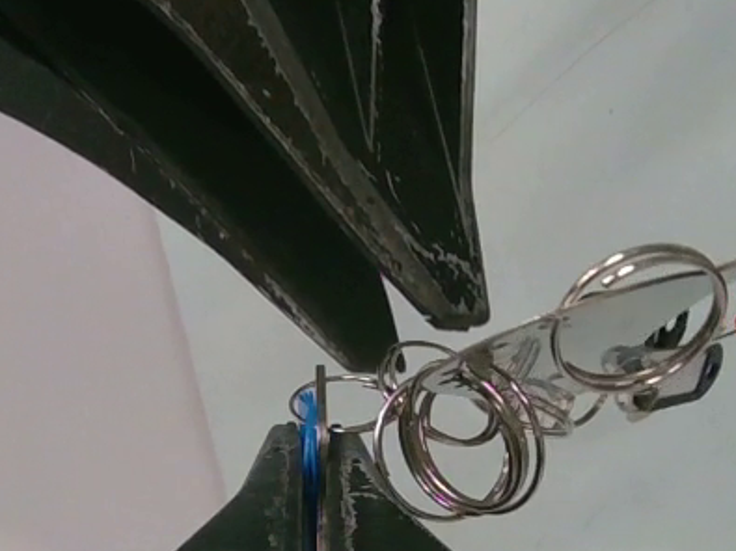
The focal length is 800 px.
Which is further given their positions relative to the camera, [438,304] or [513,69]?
[513,69]

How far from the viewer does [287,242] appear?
16.3 centimetres

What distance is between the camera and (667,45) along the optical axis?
39.7cm

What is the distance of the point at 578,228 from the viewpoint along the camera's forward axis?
17.33 inches

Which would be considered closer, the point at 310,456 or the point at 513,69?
the point at 310,456

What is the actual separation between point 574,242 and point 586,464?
121 mm

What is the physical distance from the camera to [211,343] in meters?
0.791

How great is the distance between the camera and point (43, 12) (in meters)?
0.150

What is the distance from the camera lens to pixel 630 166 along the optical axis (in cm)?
41.3

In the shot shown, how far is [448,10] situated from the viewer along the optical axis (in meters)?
0.165

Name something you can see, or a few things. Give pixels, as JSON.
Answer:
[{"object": "stiff keyring", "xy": [645, 319]}]

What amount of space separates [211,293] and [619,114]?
47.3cm

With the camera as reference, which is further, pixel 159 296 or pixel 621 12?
pixel 159 296

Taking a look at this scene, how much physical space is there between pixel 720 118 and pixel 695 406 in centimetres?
13.5

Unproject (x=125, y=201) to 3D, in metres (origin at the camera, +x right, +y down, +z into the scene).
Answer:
(-0.266, -0.079, 0.876)

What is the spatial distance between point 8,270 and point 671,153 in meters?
0.624

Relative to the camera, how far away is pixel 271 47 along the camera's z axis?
0.432ft

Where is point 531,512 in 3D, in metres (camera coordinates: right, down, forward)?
(0.097, 0.141, 0.470)
